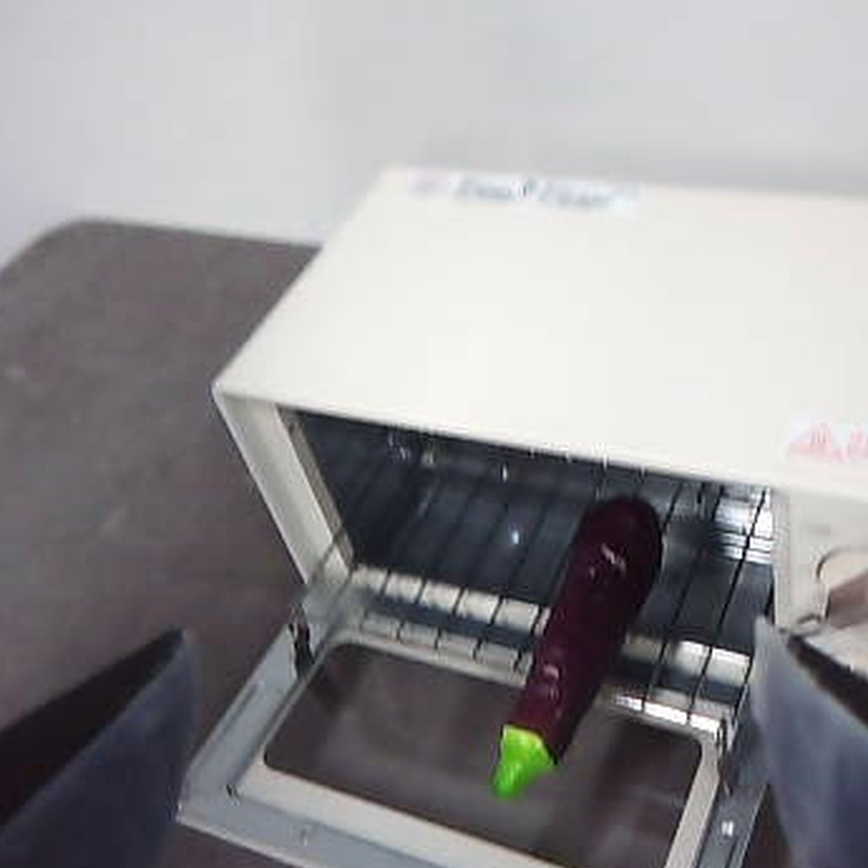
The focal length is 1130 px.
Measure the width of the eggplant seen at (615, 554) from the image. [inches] Somewhere near 1.4 in.
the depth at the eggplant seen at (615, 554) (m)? Around 0.558 m.
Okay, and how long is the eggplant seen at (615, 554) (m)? 0.148 m.
